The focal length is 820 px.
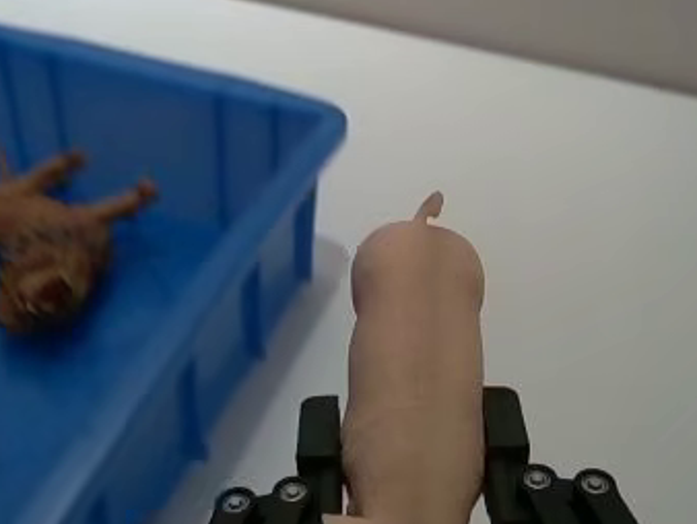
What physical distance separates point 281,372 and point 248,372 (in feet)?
0.039

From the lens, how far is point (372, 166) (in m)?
0.408

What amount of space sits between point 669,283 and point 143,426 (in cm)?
24.7

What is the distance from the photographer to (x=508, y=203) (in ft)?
1.287

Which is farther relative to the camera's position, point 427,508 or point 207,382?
point 207,382

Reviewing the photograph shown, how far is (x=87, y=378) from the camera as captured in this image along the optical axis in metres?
0.286

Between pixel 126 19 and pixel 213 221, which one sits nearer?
pixel 213 221

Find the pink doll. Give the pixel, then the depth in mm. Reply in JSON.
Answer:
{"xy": [415, 339], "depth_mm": 164}

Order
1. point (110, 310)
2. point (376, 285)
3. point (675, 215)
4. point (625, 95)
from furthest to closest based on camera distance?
point (625, 95) → point (675, 215) → point (110, 310) → point (376, 285)

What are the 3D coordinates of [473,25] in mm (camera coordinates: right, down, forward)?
(82, -155, 520)

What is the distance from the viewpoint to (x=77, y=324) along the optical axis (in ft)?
0.998

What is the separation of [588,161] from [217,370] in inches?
9.77

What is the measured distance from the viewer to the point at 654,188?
407 millimetres

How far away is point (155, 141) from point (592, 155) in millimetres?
230

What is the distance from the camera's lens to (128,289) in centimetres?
31.9

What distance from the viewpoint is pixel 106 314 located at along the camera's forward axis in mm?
309

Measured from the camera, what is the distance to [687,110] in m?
0.465

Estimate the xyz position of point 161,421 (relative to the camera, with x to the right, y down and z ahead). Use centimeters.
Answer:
(-5.1, 4.4, 23.0)
